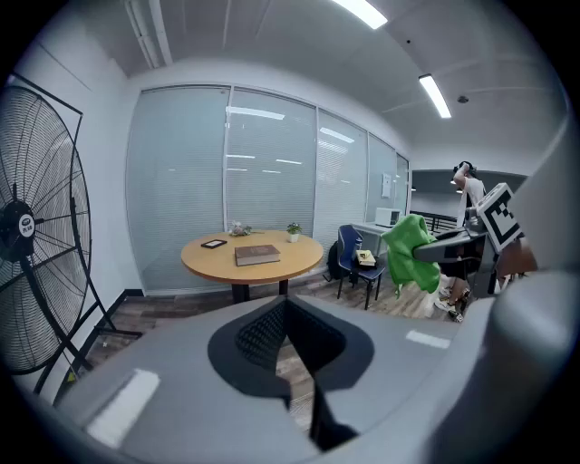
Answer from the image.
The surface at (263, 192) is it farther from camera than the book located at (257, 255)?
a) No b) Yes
b
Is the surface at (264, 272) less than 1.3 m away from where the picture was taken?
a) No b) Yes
b
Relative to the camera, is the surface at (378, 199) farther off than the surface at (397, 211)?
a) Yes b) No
a
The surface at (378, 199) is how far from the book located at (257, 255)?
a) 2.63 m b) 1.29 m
a
